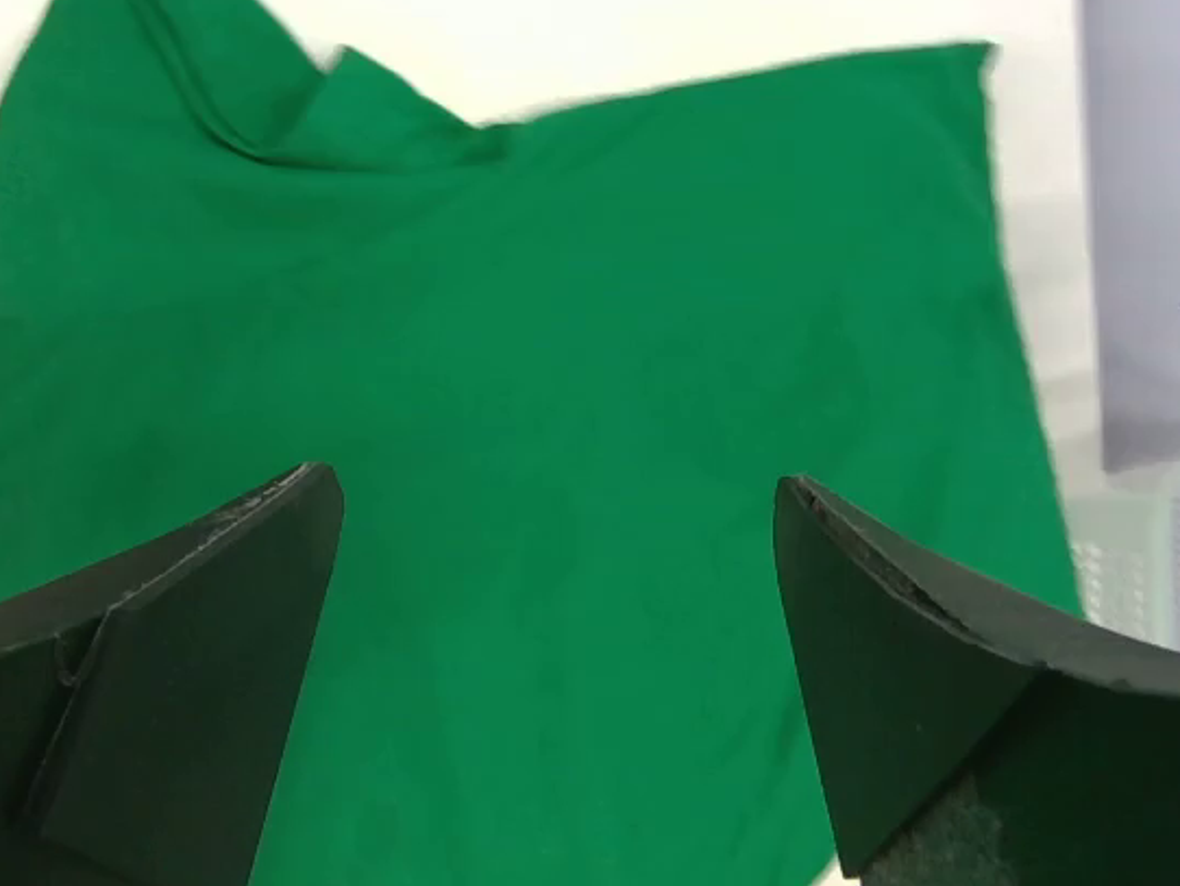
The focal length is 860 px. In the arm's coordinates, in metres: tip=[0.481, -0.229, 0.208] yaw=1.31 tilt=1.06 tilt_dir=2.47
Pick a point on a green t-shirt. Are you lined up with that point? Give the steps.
Green t-shirt: at (558, 338)
Where the gripper would land if it went straight down: (266, 457)
Offset right in the image ≈ 0.121 m
Offset up in the image ≈ 0.050 m
Image right, in the arm's axes = (cos(yaw), sin(yaw)) = (cos(1.31), sin(1.31)) = (0.258, 0.966)
Image up, in the arm's axes = (-sin(yaw), cos(yaw)) = (-0.966, 0.258)
Move = offset right × image right + offset up × image up = 0.121 × (0.258, 0.966) + 0.050 × (-0.966, 0.258) = (-0.017, 0.130) m
Target = tip + move = (0.481, -0.229) + (-0.017, 0.130) = (0.464, -0.099) m
Length of the move = √((-0.017)² + 0.130²) = 0.131 m
Lined up (within 0.02 m)? 0.131 ≥ 0.02, so no
